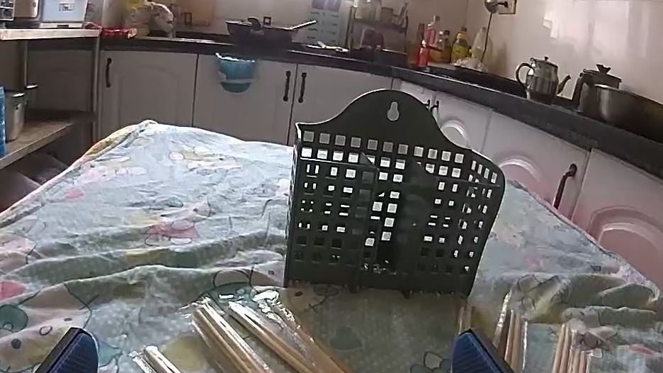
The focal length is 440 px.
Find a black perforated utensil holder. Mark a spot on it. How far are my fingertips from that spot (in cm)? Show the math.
Where the fingertips would meet: pixel (270, 330), depth ≈ 13.1 cm
Black perforated utensil holder: pixel (392, 207), depth ≈ 36.0 cm
Ahead = object depth - fingertip depth = 36.0 - 13.1 = 22.9 cm
Right of the fingertips ≈ 10.2 cm
Down from the fingertips ≈ -4.2 cm
Distance = √(ahead² + right² + down²) = √(22.9² + 10.2² + (-4.2)²) = 25.4 cm
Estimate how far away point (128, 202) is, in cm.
47.9
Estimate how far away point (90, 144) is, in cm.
176.8
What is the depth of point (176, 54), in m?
1.695
